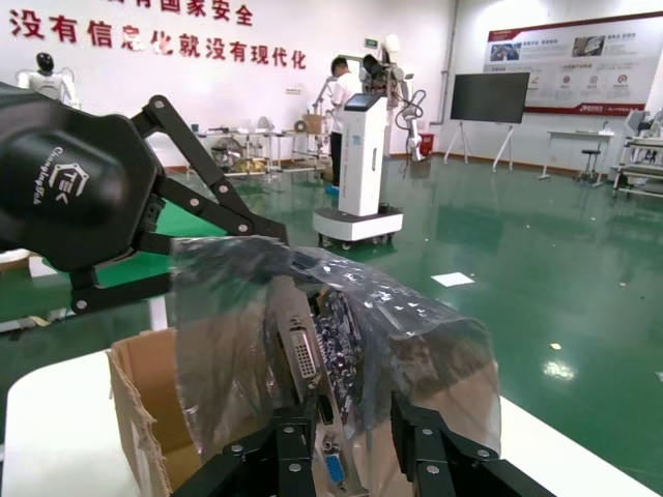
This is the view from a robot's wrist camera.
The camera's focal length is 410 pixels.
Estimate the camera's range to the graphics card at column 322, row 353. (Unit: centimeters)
It's about 17.3 cm away.
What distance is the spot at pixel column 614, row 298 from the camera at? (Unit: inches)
Around 102.5 in.
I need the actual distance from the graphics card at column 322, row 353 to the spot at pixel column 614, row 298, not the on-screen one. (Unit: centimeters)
I get 305.3 cm.
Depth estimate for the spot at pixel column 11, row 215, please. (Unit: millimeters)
I'd estimate 178 mm.
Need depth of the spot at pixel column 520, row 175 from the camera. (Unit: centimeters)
Approximately 639.3 cm.
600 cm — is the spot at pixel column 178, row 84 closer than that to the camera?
Yes
